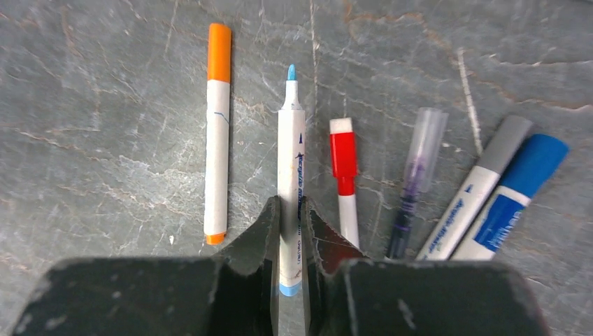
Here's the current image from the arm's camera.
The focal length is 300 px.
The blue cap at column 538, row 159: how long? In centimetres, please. 3.1
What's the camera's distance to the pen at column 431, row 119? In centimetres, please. 15.5
